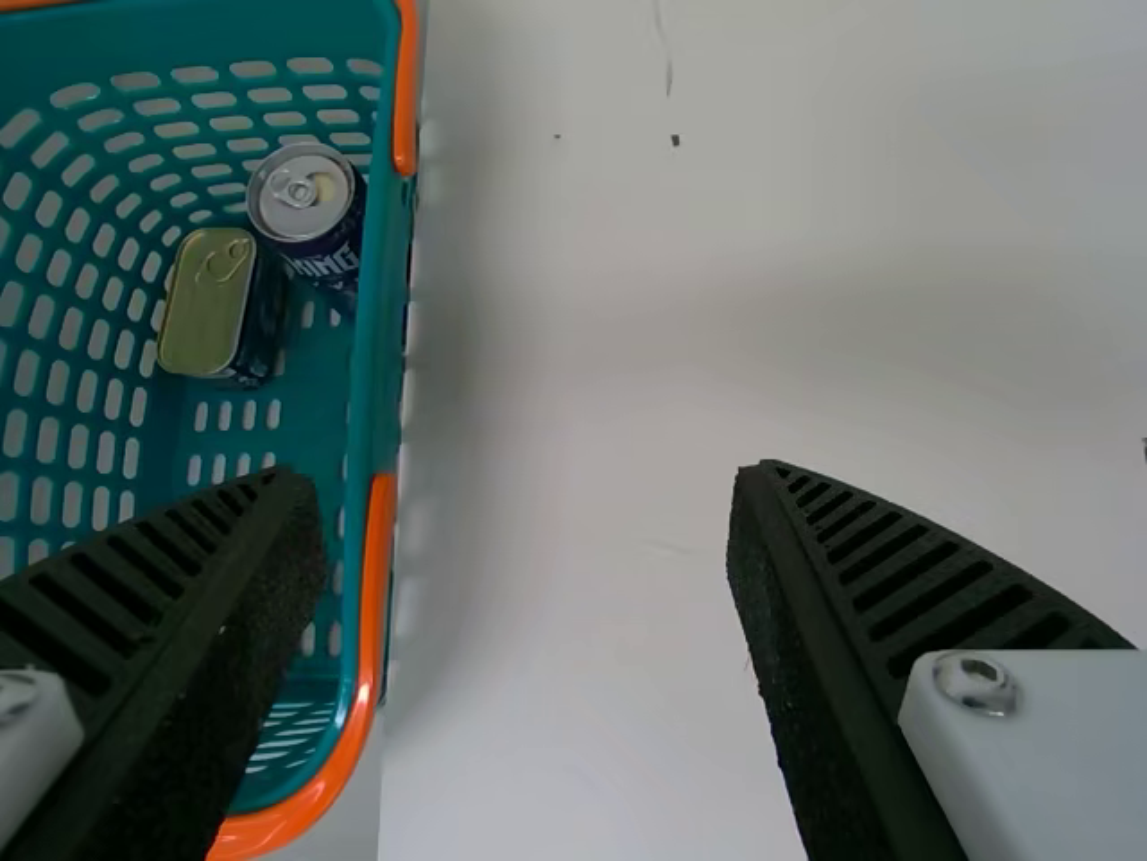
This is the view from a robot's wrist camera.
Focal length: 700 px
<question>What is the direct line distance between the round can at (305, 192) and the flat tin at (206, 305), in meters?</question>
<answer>0.156 m.</answer>
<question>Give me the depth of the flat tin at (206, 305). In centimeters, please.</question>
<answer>44.5 cm.</answer>
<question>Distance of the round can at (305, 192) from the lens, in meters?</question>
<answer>0.336 m.</answer>
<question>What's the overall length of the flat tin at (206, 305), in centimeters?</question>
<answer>10.2 cm.</answer>
